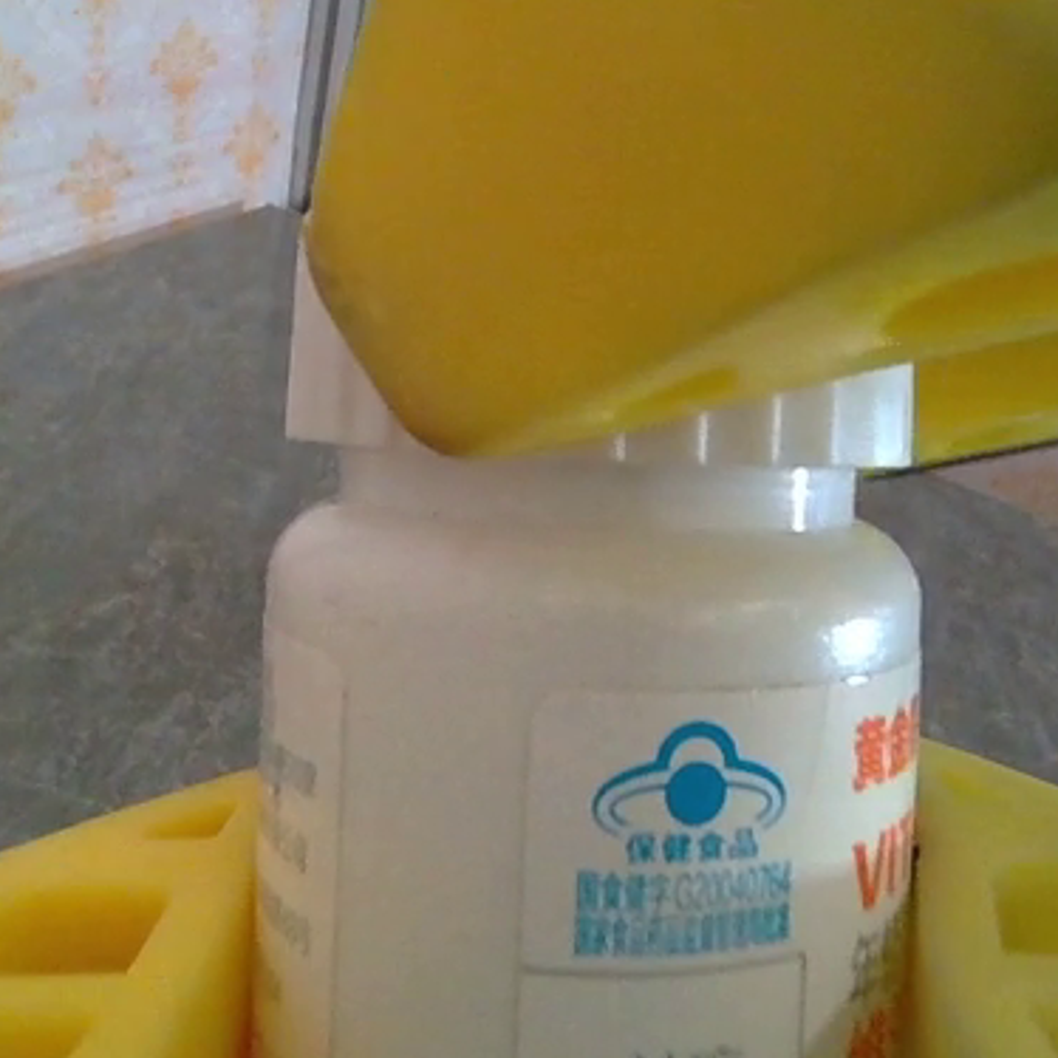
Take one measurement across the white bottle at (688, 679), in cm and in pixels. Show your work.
True size ≈ 4.3 cm
Edge pixels: (265, 667), (921, 686)
Size in pixels = √((921 - 265)² + (686 - 667)²) = 656 px
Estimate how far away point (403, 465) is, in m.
0.069
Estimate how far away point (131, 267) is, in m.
0.650
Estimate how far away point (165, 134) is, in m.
0.696
